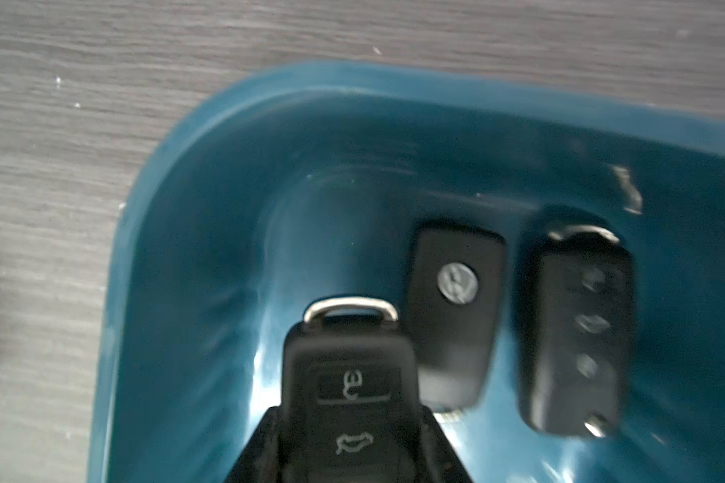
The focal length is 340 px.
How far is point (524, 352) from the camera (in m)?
0.117
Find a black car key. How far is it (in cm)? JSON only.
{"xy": [350, 412], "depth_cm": 7.6}
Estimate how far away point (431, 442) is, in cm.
7.6
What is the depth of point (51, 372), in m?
0.163
